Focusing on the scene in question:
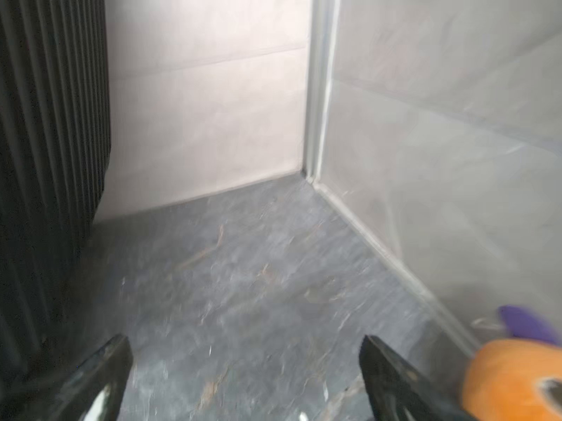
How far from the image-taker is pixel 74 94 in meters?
0.211

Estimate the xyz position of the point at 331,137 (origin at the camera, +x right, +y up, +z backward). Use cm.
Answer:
(9.8, 14.0, -50.0)

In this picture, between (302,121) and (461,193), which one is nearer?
(461,193)

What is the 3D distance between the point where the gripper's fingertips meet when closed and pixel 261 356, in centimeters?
19.9

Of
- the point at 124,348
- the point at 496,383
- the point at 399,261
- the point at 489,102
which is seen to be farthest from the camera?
the point at 399,261

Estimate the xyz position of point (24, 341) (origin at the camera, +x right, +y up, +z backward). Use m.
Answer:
(-0.178, -0.085, -0.142)

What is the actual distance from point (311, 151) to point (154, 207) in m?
0.353

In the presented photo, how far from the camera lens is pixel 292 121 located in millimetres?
504

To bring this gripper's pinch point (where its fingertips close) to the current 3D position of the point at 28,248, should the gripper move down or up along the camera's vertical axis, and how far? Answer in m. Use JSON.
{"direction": "up", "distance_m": 0.026}

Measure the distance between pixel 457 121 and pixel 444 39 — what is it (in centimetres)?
8.5

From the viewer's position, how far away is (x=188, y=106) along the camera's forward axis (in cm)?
40.7

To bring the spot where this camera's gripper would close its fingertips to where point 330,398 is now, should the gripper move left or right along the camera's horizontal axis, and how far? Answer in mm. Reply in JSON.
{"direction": "right", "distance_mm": 59}

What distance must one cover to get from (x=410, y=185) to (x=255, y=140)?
28.8 centimetres

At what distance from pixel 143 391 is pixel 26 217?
0.654 feet

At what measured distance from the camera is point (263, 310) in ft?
1.000

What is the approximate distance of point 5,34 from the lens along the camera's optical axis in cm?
11.4

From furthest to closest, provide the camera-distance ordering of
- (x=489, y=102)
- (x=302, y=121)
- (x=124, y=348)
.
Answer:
(x=302, y=121)
(x=489, y=102)
(x=124, y=348)

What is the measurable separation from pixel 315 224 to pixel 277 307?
16.4 cm

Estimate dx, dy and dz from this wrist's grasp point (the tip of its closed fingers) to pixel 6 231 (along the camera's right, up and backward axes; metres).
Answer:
(-0.154, 0.039, -0.028)

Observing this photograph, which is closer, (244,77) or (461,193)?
(461,193)

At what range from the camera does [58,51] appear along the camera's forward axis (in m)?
0.174

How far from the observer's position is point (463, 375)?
265 millimetres

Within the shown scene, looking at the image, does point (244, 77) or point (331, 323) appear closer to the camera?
point (331, 323)

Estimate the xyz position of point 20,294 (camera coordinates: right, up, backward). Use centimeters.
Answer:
(-17.3, -5.2, -13.5)

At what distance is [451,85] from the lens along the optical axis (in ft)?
0.958

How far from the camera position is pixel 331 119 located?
48.5 cm

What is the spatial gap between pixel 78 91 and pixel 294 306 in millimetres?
336
